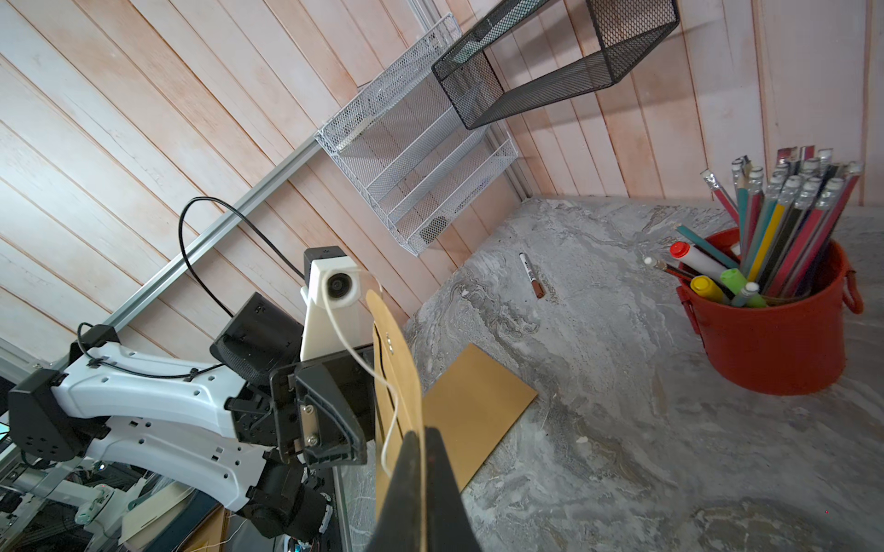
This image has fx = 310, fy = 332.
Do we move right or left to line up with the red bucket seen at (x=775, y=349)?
Hmm, right.
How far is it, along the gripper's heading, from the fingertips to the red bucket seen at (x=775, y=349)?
I'd say 141 mm.
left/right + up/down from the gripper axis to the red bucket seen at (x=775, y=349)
It's 288 mm to the right and 79 mm down.
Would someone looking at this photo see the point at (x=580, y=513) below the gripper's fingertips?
Yes.
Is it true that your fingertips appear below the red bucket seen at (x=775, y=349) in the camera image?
Yes.
